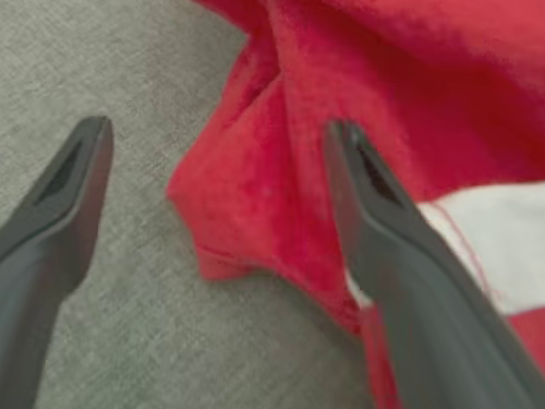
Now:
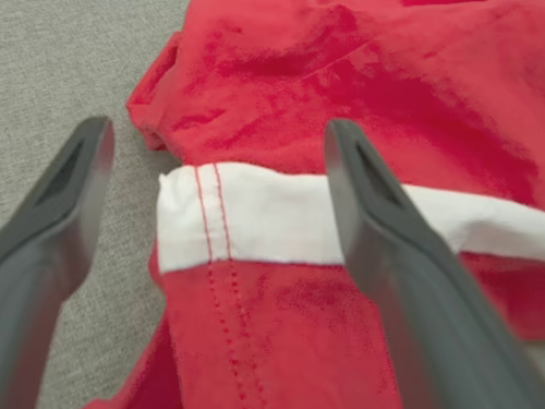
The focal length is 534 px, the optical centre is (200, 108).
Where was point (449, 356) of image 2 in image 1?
on the gripper
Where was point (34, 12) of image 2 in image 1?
out of view
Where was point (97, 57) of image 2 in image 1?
out of view
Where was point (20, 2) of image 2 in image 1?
out of view
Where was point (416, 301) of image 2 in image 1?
on the gripper
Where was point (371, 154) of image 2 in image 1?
on the gripper
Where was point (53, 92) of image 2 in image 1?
out of view
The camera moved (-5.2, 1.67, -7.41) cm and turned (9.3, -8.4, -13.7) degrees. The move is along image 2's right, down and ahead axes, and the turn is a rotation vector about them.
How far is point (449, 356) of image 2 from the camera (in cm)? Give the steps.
Match in image 1: it moves with the camera, so can't triangulate
Depth ≈ 6.2 cm
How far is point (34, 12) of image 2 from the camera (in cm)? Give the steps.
Match in image 1: out of view, so can't triangulate
Depth ≈ 27.7 cm
